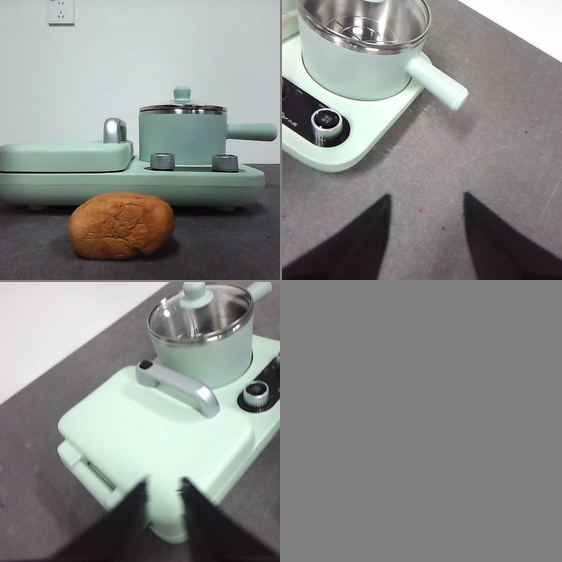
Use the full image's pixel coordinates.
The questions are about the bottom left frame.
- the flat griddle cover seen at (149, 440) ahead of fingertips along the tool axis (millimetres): 199
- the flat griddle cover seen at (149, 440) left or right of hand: left
